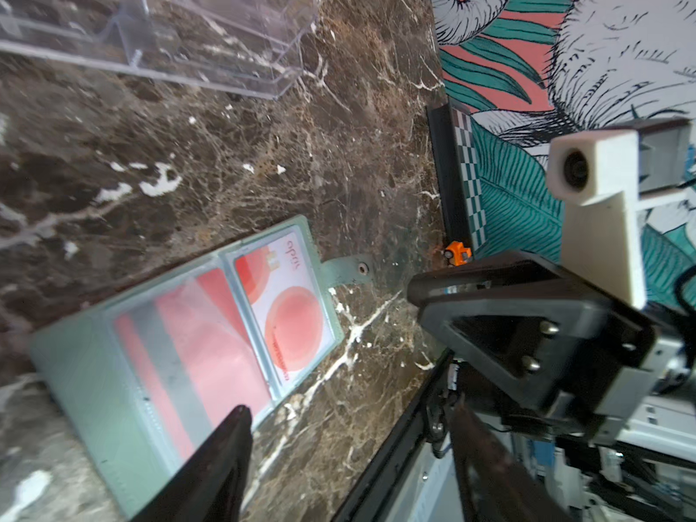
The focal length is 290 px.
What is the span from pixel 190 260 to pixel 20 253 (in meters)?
0.064

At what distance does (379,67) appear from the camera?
357mm

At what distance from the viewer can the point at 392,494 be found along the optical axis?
30.0cm

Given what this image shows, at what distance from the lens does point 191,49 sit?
171 mm

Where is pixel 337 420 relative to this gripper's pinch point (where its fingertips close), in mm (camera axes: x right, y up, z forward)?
(-8, -77, 154)

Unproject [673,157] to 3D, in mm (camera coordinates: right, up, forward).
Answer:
(147, 44, 132)

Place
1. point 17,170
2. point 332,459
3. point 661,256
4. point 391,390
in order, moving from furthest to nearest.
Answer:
point 661,256 → point 391,390 → point 332,459 → point 17,170

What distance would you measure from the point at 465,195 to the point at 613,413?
1.213 ft

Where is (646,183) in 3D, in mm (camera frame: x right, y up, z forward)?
(139, 34, 136)

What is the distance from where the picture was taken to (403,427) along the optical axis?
0.334 meters

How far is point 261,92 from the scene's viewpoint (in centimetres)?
20.8

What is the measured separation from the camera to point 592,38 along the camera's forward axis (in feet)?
1.604

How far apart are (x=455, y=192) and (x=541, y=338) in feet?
1.171

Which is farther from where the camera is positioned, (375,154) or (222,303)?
(375,154)

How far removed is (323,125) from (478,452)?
9.98 inches

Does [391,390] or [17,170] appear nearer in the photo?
[17,170]

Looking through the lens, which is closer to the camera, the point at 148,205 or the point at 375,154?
the point at 148,205

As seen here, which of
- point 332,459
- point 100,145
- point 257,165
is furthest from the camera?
point 332,459

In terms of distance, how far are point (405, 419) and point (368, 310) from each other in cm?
13.6

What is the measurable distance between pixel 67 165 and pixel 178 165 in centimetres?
4.7

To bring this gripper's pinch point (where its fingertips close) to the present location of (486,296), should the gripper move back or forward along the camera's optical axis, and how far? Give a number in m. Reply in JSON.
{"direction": "forward", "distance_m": 0.059}

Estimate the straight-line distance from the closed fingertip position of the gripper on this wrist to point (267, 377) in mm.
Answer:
106

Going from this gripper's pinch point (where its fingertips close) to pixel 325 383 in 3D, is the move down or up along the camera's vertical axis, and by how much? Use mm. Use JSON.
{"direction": "down", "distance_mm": 45}

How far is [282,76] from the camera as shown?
0.228 metres

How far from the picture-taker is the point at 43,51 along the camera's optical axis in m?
0.121

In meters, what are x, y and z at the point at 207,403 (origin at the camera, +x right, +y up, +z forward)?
(-0.074, -0.070, 0.157)

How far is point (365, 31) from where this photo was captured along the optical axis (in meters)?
0.337
